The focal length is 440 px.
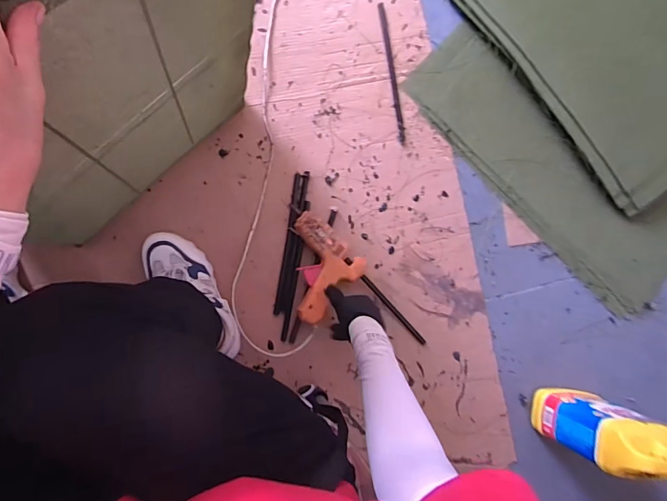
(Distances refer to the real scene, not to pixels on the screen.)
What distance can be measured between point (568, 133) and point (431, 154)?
283mm

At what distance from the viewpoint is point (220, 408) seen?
474mm

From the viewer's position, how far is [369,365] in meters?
0.601

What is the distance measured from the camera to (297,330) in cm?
81.9

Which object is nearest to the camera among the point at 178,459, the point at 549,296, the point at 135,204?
the point at 178,459

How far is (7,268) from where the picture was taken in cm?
24.5

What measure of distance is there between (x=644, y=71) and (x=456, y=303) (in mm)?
588

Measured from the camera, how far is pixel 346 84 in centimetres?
85.1

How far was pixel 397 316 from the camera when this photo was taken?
0.872 metres

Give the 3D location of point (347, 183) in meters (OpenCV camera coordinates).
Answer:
(0.026, -0.130, 0.851)

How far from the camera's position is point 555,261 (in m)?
0.951

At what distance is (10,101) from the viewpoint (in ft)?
0.695

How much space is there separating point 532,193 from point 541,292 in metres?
0.211

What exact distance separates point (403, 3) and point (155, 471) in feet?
2.935

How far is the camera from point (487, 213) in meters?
0.916

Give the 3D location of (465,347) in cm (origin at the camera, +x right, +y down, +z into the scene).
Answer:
(26.7, 19.8, 91.0)

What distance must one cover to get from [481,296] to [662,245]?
421 millimetres

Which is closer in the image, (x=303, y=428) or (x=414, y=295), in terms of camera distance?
(x=303, y=428)

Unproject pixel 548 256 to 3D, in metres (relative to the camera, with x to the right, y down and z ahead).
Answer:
(0.447, 0.012, 0.946)

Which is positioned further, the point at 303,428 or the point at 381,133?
the point at 381,133

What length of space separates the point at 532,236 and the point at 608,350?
1.068 feet

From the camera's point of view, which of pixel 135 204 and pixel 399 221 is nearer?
pixel 135 204

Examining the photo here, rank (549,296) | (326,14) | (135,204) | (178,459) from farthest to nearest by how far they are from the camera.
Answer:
(549,296) > (326,14) > (135,204) > (178,459)
